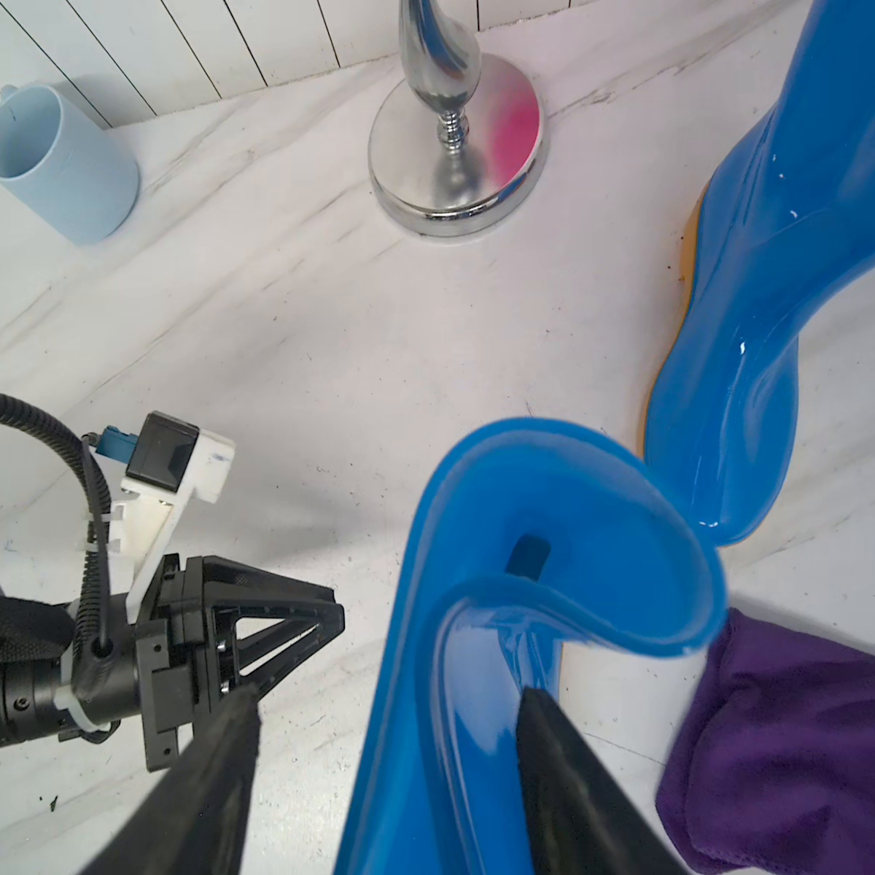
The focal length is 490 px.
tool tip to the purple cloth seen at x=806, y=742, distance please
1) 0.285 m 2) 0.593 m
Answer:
1
